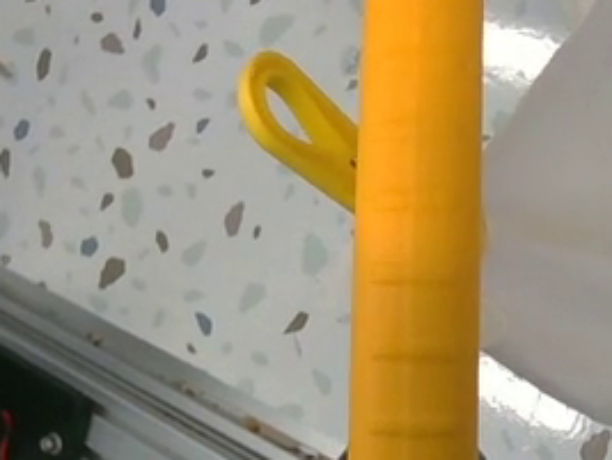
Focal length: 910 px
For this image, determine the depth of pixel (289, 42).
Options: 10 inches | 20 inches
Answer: 20 inches
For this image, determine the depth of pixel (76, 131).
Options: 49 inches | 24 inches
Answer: 24 inches
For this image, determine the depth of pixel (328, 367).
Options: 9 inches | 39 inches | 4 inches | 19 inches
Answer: 19 inches
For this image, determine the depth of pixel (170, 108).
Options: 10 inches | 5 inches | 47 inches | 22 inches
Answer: 22 inches
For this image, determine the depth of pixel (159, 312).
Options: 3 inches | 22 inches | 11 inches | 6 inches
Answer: 22 inches
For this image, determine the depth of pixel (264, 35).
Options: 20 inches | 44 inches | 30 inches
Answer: 20 inches
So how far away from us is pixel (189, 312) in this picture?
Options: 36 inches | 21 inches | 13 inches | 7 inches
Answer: 21 inches
